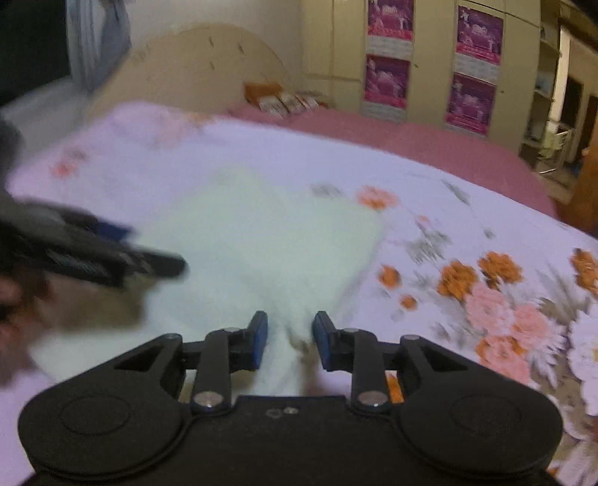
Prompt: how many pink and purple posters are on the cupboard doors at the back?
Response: four of them

Prompt: How far away does the spot at pixel 254,239 sit from the point where this was shot in millimeters? Just the number.
Response: 201

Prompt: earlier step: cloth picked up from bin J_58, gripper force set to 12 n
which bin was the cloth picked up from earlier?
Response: it was picked up from bin J_58.

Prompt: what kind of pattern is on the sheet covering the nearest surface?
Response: a floral print

Prompt: Estimate the camera's range to point 508,227. I need it in millimeters. Just the number.
Response: 297

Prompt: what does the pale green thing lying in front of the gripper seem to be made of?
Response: it looks like soft fabric.

Prompt: Less than 140 millimetres from the camera: is that where point 357,191 is? (yes/no)
Response: No.

Prompt: 3000 millimetres: is point 466,83 farther than that from the camera? (yes/no)
Response: No.

